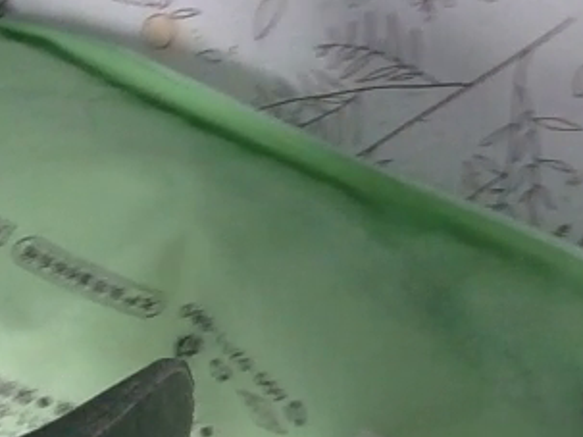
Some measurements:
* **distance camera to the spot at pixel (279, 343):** 15.6 cm
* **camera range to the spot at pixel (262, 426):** 15.2 cm
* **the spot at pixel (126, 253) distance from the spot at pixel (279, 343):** 3.7 cm
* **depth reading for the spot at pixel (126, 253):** 16.9 cm
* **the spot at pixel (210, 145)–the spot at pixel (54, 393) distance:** 6.0 cm
